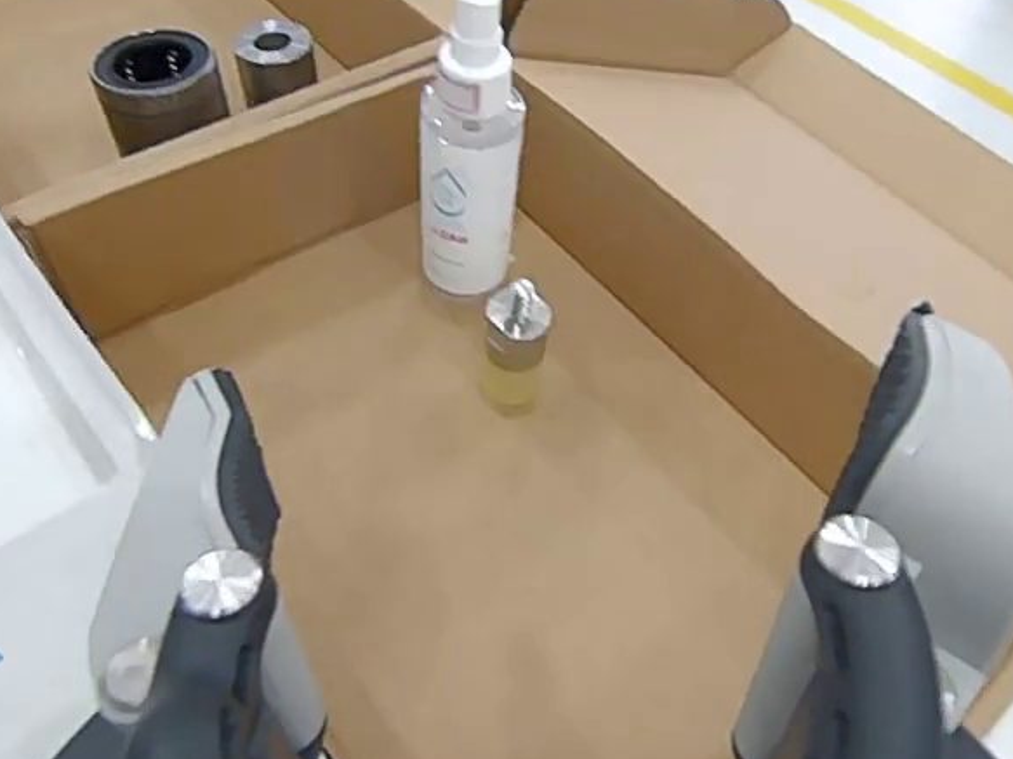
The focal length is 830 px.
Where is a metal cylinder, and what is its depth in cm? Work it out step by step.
Pixel: (157, 84)
Opposite edges: (101, 105), (216, 61)
Size in pixels = sqrt((216 - 101)^2 + (105 - 61)^2) = 123 px
Physical size ≈ 4.9 cm
Distance from the camera = focal length * physical size / size in pixels = 830 * 4.9 / 123 = 33.1 cm
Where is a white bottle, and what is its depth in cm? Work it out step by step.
Pixel: (473, 108)
Opposite edges: (421, 139), (522, 139)
Size in pixels = 522 - 421 = 101 px
Physical size ≈ 3.8 cm
Distance from the camera = focal length * physical size / size in pixels = 830 * 3.8 / 101 = 31.2 cm
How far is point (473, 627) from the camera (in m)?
0.287
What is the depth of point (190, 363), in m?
0.340
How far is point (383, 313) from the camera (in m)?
0.369
